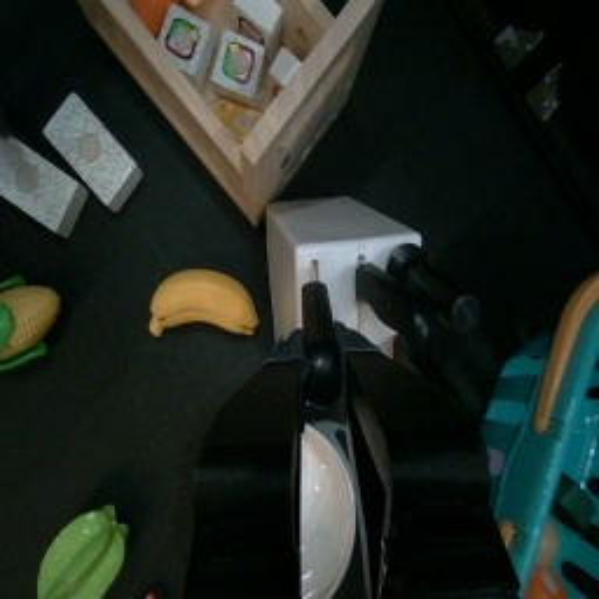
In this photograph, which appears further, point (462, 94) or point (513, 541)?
point (462, 94)

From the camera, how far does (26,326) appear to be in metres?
0.279

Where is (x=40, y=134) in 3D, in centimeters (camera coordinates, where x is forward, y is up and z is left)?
(32.3, 11.1, 22.9)

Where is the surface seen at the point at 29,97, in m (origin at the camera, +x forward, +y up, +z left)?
(0.325, 0.136, 0.241)

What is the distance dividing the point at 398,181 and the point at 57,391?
331mm

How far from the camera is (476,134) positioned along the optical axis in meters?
0.352

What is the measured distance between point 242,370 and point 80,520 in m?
0.147

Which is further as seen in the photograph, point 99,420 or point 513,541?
point 99,420

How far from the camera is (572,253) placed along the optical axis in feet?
1.146

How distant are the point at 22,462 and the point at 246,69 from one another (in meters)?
0.308

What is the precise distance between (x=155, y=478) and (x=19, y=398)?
0.124 meters

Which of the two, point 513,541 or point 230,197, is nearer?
point 513,541

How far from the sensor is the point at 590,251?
351mm

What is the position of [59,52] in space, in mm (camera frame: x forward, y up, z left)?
(330, 169, 218)

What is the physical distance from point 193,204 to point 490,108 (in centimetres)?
29.2

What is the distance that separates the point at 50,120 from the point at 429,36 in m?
0.359

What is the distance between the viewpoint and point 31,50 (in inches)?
12.94

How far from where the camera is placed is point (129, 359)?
1.028ft

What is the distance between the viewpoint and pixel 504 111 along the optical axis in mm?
355

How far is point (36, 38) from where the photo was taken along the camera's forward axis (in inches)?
12.99

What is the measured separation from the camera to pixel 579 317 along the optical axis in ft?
0.759
